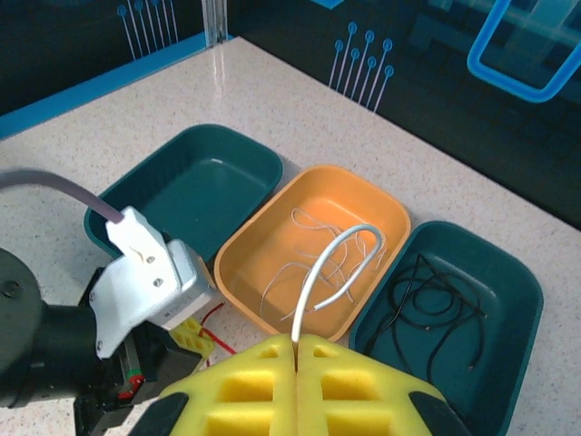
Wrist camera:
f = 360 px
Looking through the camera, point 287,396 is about 62 millimetres away.
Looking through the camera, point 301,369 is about 71 millimetres away.
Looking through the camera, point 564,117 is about 495 millimetres away.
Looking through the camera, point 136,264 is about 217 millimetres away.
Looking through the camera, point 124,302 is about 209 millimetres away.
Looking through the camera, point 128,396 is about 209 millimetres away.
